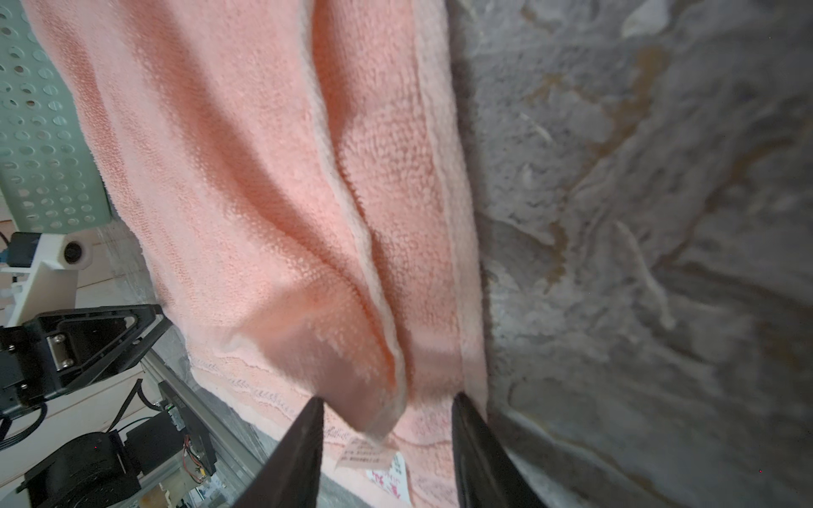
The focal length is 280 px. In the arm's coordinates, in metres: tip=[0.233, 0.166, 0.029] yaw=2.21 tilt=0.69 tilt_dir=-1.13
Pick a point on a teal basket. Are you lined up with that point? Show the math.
Teal basket: pixel (52, 186)
Going straight down, the gripper lands at: (402, 390)
Gap right in the picture ≈ -0.431 m
Gap up in the picture ≈ 0.037 m
Picture right, in the arm's axes = (cos(yaw), sin(yaw)) = (cos(2.21), sin(2.21)) = (-0.597, 0.803)
Picture up, in the arm's axes = (-sin(yaw), cos(yaw)) = (-0.803, -0.597)
Move = gap right × picture right + gap up × picture up = -0.431 × (-0.597, 0.803) + 0.037 × (-0.803, -0.597) = (0.228, -0.368) m
Goal = tip + move = (0.233, 0.166) + (0.228, -0.368) = (0.461, -0.202) m
Length of the move = √(0.228² + (-0.368)²) = 0.433 m
Lined up (within 0.02 m)? 0.433 ≥ 0.02, so no
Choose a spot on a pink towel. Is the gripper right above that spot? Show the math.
Pink towel: pixel (269, 122)
Going straight down, the gripper lands at: (402, 390)
Gap right in the picture ≈ -0.045 m
Gap up in the picture ≈ 0.084 m
Picture right, in the arm's axes = (cos(yaw), sin(yaw)) = (cos(2.21), sin(2.21)) = (-0.597, 0.803)
Picture up, in the arm's axes = (-sin(yaw), cos(yaw)) = (-0.803, -0.597)
Move = gap right × picture right + gap up × picture up = -0.045 × (-0.597, 0.803) + 0.084 × (-0.803, -0.597) = (-0.041, -0.086) m
Goal = tip + move = (0.233, 0.166) + (-0.041, -0.086) = (0.192, 0.080) m
Length of the move = √((-0.041)² + (-0.086)²) = 0.095 m
Lined up (within 0.02 m)? 0.095 ≥ 0.02, so no
